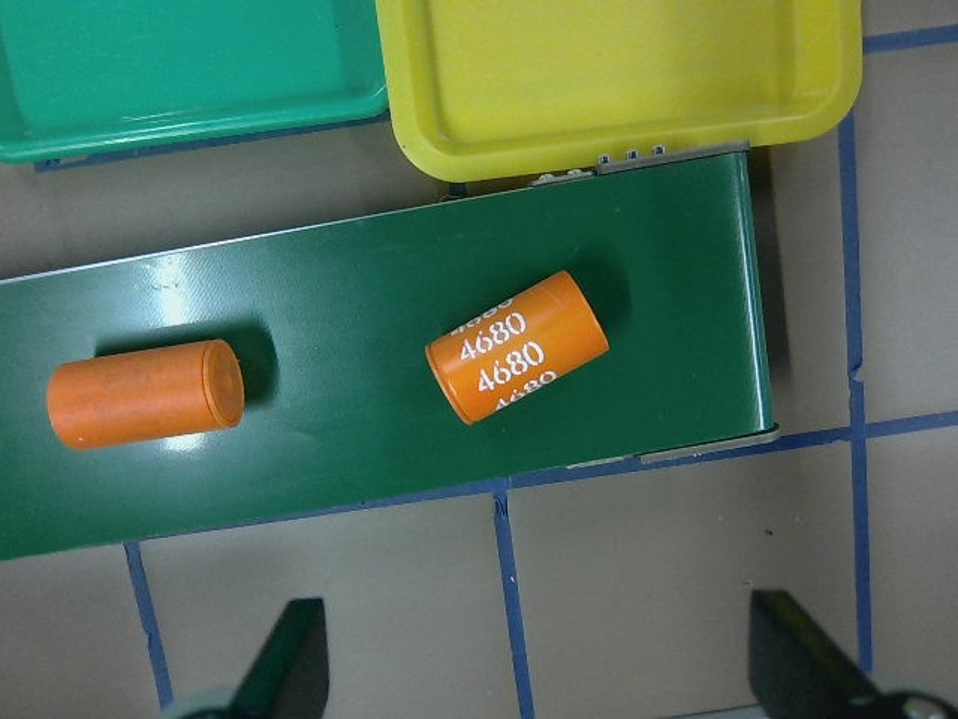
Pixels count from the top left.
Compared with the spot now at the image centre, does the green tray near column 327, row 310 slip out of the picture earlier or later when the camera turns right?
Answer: Earlier
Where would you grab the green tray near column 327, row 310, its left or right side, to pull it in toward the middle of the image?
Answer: Right
